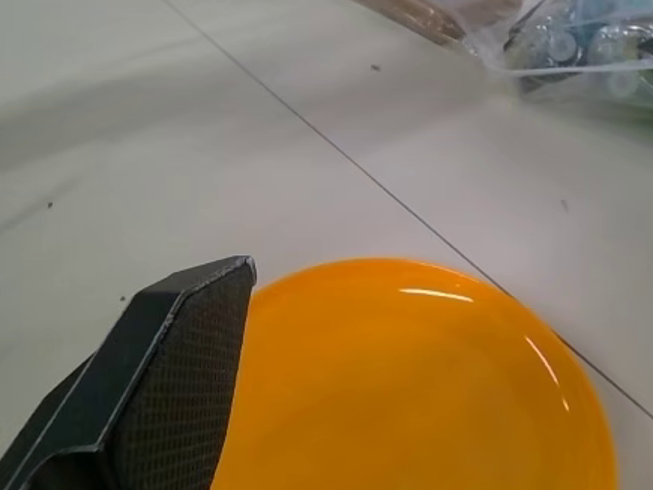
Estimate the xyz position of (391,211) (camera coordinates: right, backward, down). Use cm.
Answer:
(4.4, -39.5, -2.3)

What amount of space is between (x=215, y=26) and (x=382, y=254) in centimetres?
32.2

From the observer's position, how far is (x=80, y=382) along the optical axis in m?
0.064

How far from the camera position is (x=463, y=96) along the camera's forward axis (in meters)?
0.494

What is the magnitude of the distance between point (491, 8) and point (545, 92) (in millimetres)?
127

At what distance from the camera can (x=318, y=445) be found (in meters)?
0.269

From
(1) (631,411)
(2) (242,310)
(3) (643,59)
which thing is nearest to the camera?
(2) (242,310)

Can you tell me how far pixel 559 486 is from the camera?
0.251 meters

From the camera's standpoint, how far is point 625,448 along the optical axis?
0.896 ft

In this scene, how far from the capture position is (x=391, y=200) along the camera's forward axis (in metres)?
0.402

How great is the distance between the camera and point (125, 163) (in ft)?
1.361

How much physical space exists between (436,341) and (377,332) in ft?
0.104

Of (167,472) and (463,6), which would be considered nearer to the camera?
(167,472)

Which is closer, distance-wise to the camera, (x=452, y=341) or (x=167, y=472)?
(x=167, y=472)

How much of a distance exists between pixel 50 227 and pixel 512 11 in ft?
1.403

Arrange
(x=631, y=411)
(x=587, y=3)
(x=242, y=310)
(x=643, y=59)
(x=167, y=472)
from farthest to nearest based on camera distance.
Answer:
1. (x=587, y=3)
2. (x=643, y=59)
3. (x=631, y=411)
4. (x=242, y=310)
5. (x=167, y=472)

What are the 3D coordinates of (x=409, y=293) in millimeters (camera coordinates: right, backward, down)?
(46, -322, 27)

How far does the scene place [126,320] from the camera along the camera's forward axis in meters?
0.072

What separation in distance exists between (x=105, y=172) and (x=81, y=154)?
0.027 metres

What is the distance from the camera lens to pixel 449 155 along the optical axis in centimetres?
44.2

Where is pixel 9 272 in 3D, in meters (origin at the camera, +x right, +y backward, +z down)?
(-0.176, -0.342, 0.016)
